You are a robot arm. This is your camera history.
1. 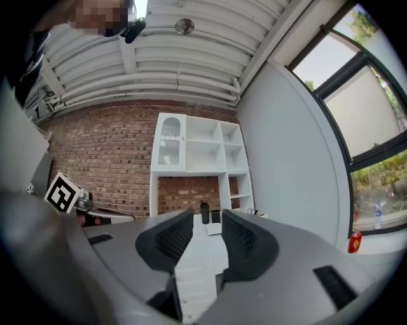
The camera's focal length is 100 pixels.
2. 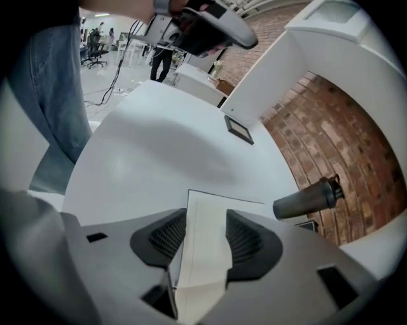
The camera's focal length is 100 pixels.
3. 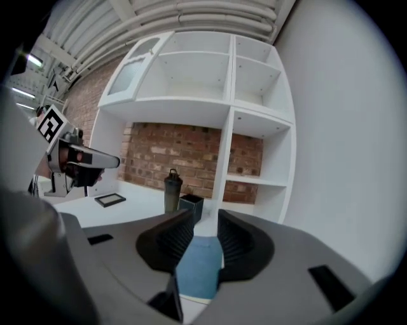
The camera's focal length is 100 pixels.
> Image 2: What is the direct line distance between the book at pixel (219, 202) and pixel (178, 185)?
A string stretched from the book at pixel (219, 202) to pixel (178, 185) would measure 3.1 inches.
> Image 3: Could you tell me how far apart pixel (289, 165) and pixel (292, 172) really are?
From pixel (289, 165) to pixel (292, 172) it is 1.3 inches.
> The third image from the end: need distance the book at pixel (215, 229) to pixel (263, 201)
The distance separating the book at pixel (215, 229) and pixel (263, 201) is roughly 30.5 inches.
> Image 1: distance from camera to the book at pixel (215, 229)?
The z-distance from the camera to the book at pixel (215, 229) is 26.4 inches.
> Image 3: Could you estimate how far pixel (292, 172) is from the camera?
Relative to the camera, pixel (292, 172) sits at a depth of 11.8 inches.
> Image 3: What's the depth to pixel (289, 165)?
The range from the camera to pixel (289, 165) is 12.0 inches.
